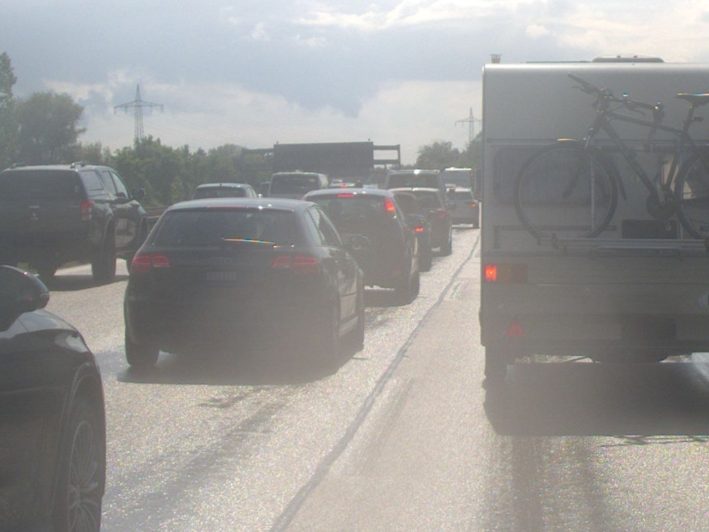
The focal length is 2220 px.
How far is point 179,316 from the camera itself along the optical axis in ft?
56.9

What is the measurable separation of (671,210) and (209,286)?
13.2 ft

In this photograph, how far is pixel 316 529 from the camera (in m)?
9.91

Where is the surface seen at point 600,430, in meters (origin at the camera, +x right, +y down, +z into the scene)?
(1.55, 1.03, 13.98)

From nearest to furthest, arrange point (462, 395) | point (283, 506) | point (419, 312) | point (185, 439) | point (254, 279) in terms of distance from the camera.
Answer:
point (283, 506) < point (185, 439) < point (462, 395) < point (254, 279) < point (419, 312)

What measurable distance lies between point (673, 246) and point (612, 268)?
56 cm

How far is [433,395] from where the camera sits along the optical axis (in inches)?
636

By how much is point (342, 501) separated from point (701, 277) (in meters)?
5.05

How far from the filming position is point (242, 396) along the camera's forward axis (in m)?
16.2

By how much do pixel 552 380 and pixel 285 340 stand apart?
296cm

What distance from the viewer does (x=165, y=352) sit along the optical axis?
17951mm

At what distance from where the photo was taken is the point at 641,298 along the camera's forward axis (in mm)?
15061

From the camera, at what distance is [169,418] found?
1442cm

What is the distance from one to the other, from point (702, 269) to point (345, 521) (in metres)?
5.57

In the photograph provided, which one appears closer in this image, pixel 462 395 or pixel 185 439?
pixel 185 439

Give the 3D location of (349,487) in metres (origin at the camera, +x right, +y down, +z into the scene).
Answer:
(-0.03, 1.10, 11.15)

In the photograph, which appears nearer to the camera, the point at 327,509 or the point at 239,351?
the point at 327,509

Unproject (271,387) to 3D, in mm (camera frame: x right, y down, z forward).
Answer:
(-622, 905, 16568)

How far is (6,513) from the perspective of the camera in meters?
6.69

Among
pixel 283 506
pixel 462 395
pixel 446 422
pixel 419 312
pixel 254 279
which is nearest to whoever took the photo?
pixel 283 506

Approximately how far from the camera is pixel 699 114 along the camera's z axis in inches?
598

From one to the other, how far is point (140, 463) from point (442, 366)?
261 inches

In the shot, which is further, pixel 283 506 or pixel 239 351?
pixel 239 351
